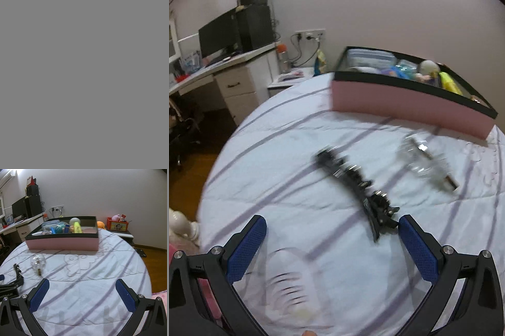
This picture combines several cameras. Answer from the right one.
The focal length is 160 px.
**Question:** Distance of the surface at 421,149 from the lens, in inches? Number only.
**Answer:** 5.8

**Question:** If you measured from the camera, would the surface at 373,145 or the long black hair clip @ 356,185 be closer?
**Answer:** long black hair clip @ 356,185

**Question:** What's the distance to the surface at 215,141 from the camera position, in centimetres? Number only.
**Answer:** 125.3

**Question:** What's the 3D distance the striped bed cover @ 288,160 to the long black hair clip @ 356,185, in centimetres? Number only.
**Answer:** 7.0

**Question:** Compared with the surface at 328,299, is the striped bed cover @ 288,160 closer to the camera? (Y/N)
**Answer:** N

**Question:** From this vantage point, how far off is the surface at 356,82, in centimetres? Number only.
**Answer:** 17.2

